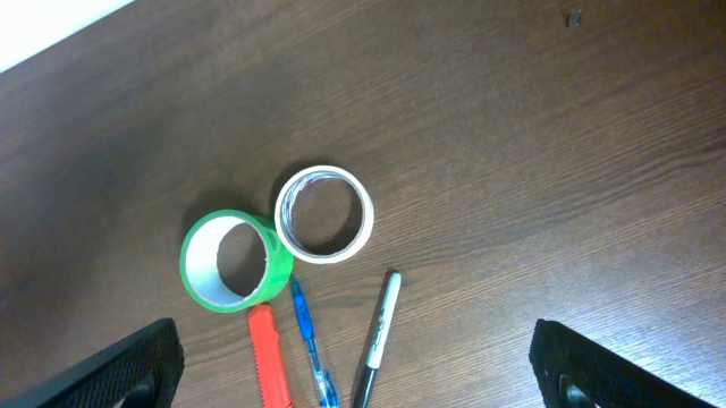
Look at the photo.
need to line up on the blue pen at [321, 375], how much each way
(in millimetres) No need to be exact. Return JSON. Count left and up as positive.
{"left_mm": 36, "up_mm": -215}
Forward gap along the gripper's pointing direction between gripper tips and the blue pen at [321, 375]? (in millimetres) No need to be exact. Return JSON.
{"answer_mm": 170}
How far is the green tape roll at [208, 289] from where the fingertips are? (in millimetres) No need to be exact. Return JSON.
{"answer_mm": 284}
